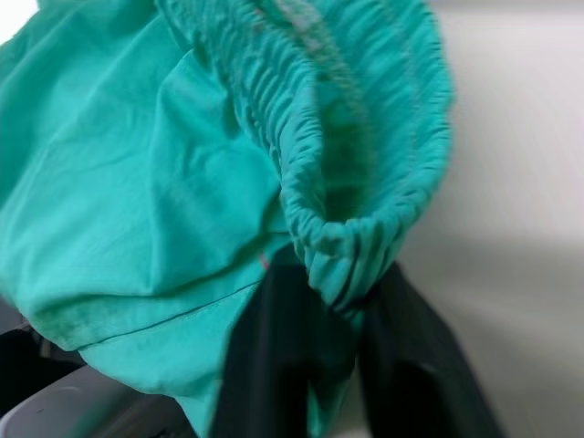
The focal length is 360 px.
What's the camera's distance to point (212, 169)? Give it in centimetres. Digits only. 10.5
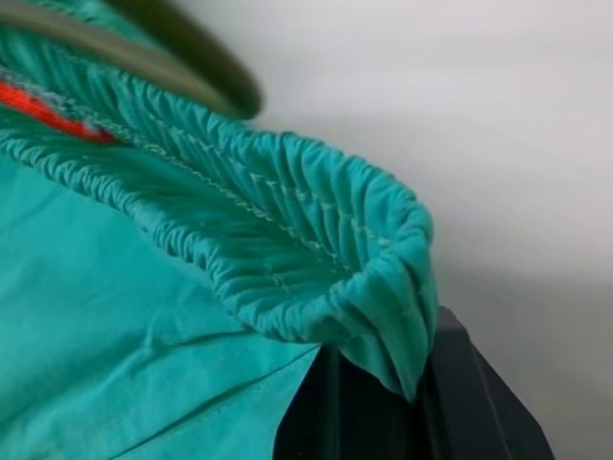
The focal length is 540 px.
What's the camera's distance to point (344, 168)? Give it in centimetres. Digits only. 7.4
